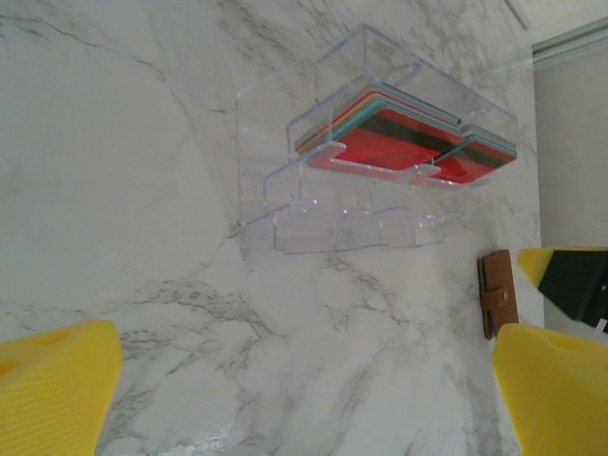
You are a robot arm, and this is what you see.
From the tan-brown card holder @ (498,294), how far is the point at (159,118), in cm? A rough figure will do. Approximately 43 cm
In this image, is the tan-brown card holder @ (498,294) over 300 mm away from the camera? Yes
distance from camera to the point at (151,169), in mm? Approximately 190 mm
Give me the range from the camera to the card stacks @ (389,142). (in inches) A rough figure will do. Approximately 8 in
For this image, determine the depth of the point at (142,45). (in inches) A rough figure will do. Approximately 8 in
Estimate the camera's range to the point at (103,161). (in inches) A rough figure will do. Approximately 7 in
